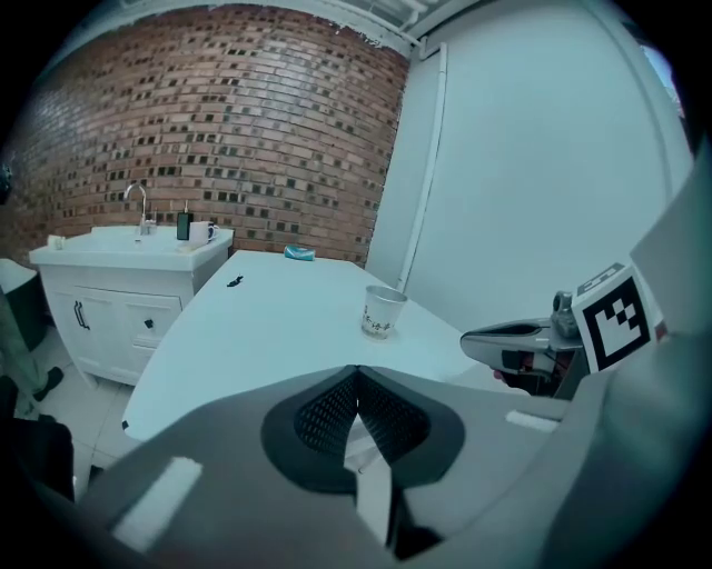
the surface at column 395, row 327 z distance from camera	13.8 inches
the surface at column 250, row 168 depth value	26.5 inches
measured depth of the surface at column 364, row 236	42.7 inches
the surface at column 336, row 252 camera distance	41.3 inches
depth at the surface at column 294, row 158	29.2 inches
